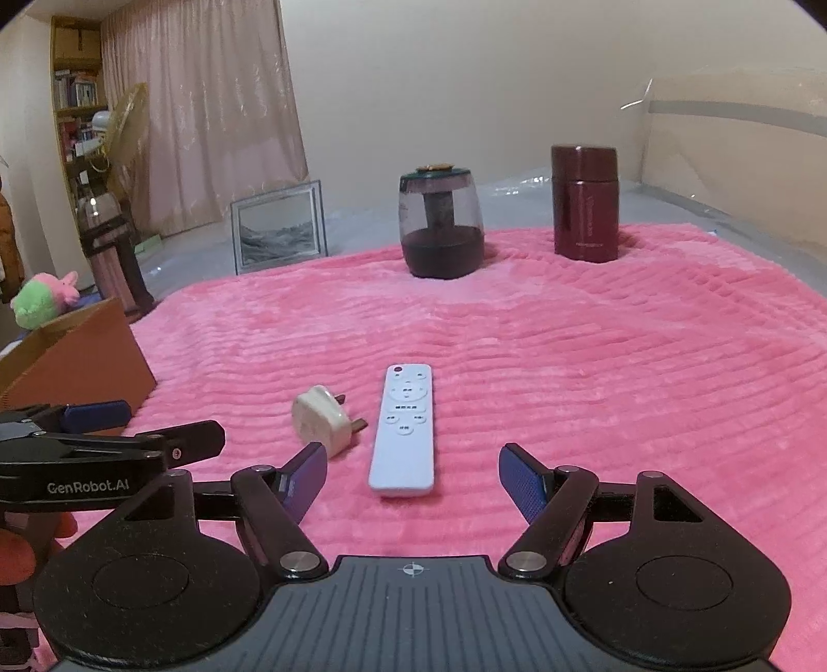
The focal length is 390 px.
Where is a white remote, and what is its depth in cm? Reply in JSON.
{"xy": [403, 448], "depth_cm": 25.1}
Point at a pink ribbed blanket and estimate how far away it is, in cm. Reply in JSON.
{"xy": [682, 357], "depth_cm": 30.4}
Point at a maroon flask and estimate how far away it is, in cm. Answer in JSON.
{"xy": [584, 173], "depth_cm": 49.1}
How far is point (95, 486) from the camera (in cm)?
10.2
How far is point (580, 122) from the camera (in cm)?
107.2
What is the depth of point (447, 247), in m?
0.525
